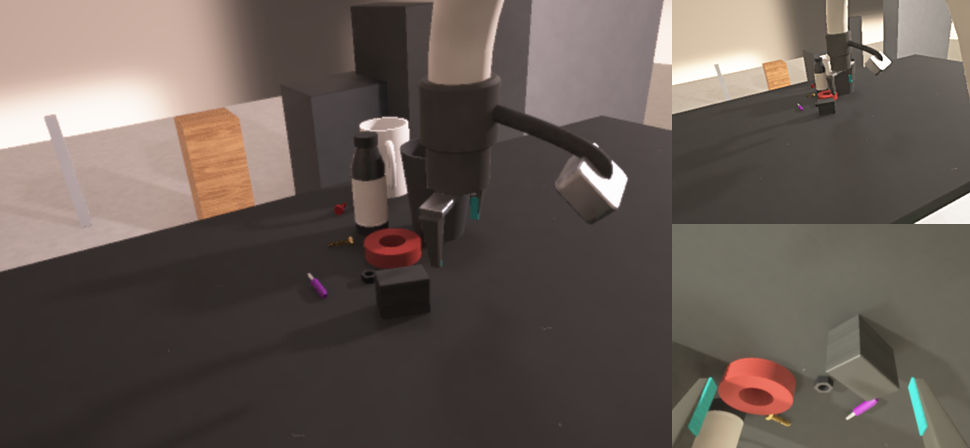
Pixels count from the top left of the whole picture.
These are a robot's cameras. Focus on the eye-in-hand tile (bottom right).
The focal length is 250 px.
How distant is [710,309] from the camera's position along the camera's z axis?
0.628 feet

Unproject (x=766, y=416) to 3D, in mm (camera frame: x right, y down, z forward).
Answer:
(-60, 91, 290)

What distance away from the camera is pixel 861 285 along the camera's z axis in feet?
0.542

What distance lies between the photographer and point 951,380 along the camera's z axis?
0.231 m

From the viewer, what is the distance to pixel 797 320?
0.192 meters

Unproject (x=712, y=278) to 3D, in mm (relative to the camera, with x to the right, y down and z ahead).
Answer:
(-71, -38, 172)

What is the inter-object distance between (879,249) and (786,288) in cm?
6.6

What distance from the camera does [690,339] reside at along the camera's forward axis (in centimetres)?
21.7

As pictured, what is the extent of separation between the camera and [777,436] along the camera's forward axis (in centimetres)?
34.5

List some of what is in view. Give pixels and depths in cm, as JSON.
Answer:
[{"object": "block", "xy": [861, 359], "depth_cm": 15.7}, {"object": "bolt", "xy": [778, 418], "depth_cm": 29.6}, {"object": "plug", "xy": [862, 408], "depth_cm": 26.4}, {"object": "nut", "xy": [823, 381], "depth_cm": 23.5}]

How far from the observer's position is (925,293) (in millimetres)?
165

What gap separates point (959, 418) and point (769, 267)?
0.266m

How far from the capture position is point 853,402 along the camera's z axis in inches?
10.65

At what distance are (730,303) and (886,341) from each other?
12.2 centimetres
